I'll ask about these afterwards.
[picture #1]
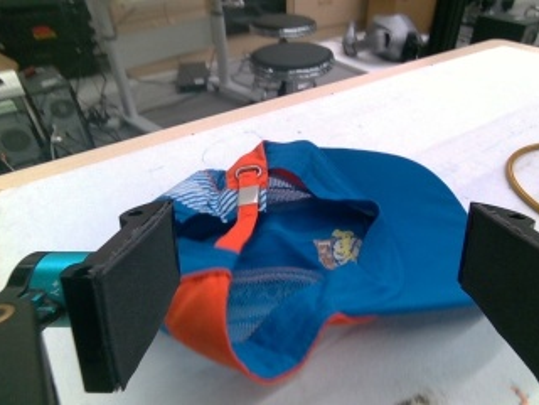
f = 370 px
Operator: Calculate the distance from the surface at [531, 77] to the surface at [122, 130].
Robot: Around 1.65 m.
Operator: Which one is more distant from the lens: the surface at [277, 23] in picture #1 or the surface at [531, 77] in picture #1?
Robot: The surface at [277, 23] in picture #1 is deeper.
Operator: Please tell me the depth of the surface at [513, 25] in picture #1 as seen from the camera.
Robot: Roughly 2.03 m from the viewpoint.
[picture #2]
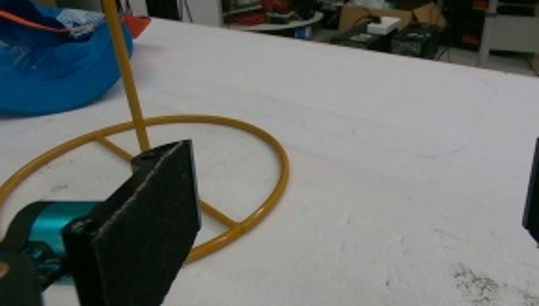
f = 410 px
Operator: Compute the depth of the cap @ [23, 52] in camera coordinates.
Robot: The depth is 0.44 m.
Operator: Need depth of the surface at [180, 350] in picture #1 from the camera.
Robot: Approximately 0.20 m.
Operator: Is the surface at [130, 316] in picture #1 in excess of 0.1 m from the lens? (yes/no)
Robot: no
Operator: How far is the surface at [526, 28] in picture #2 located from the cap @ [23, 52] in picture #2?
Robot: ~1.75 m
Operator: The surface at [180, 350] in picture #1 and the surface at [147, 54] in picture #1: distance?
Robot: It comes to 1.79 m.
